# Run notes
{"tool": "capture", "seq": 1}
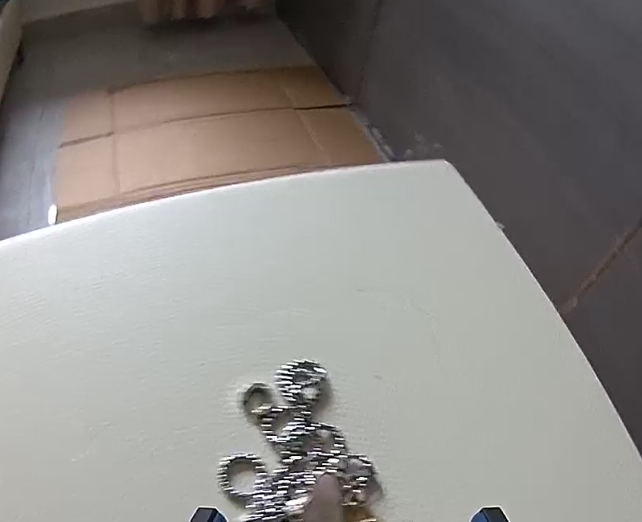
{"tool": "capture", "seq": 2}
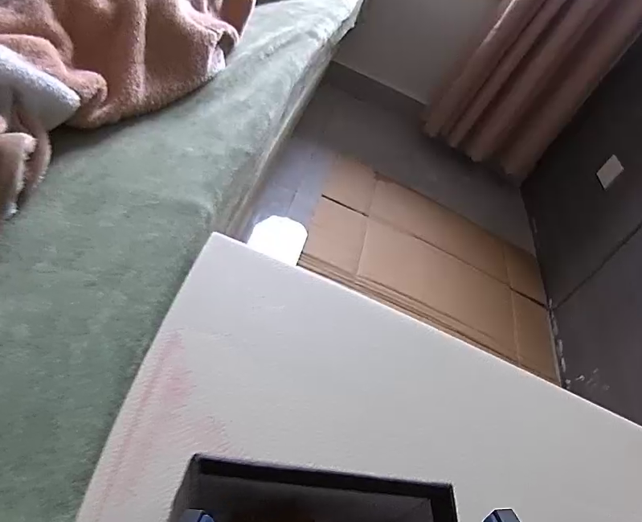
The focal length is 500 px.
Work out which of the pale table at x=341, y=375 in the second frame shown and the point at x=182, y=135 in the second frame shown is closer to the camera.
pale table at x=341, y=375 in the second frame shown

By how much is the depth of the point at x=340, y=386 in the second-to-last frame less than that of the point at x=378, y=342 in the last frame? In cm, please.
11.0

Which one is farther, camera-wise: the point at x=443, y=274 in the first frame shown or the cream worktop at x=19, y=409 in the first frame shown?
point at x=443, y=274 in the first frame shown

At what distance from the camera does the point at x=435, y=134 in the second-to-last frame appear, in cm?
88.5

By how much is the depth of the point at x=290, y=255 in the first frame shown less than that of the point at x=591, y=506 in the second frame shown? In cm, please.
4.1

